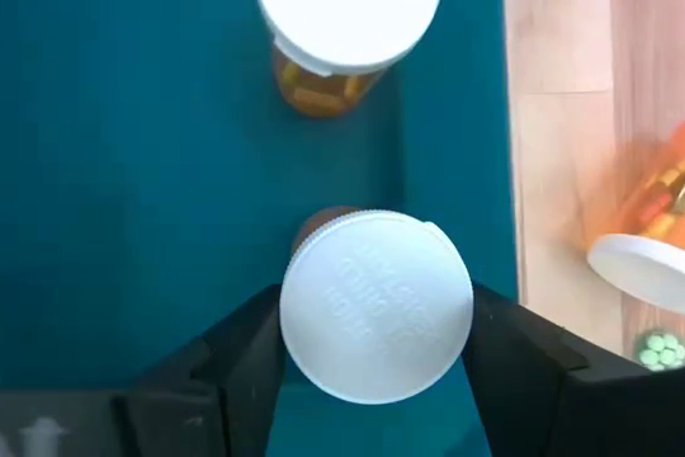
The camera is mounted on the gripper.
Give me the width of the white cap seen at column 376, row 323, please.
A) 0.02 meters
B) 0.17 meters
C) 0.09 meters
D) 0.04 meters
D
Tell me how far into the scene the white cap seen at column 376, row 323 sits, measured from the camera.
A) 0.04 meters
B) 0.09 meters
B
